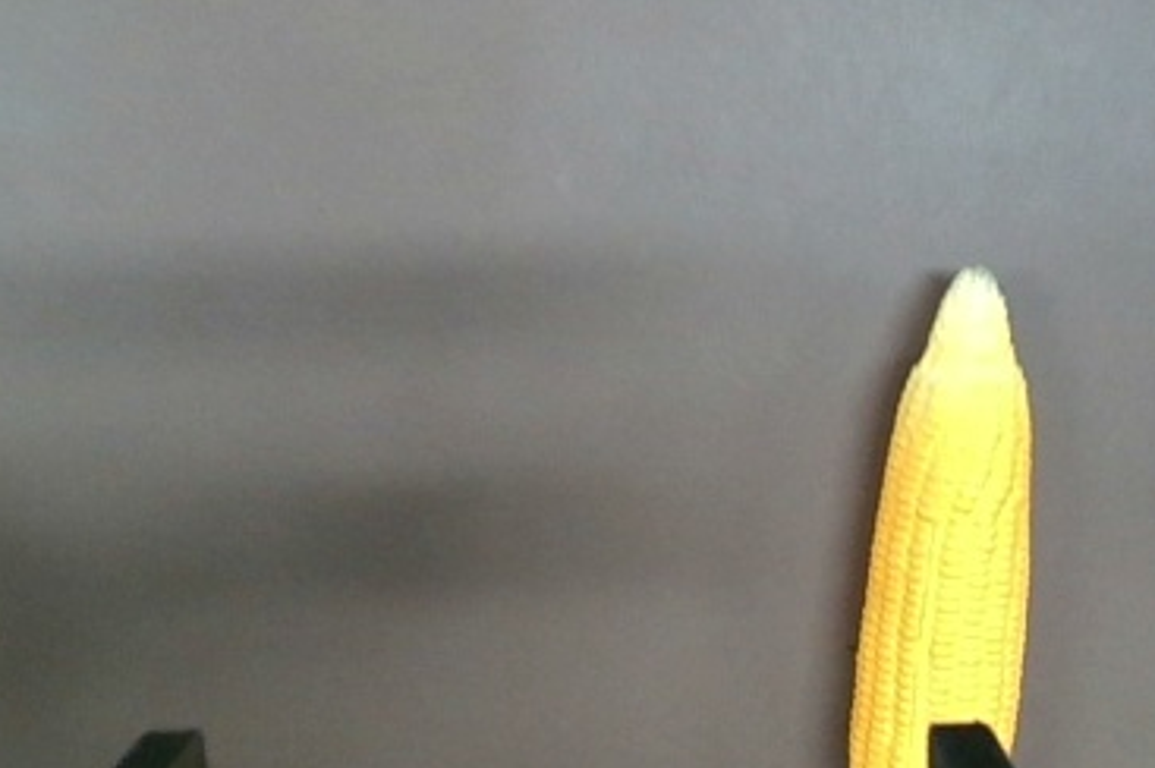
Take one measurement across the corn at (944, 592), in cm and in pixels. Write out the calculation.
Physical size: about 4.6 cm
Opposite edges: (869, 586), (1022, 600)
Apparent size = sqrt((1022 - 869)^2 + (600 - 586)^2) = 154 px
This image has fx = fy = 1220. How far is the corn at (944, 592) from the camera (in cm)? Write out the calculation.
Distance = focal length * physical size / apparent size = 1220 * 4.6 / 154 = 36.4 cm
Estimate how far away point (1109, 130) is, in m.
0.376
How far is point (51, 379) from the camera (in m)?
0.396
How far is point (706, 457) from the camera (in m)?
0.393
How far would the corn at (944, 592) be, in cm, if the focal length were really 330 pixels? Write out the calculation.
Distance = focal length * physical size / apparent size = 330 * 4.6 / 154 = 9.9 cm
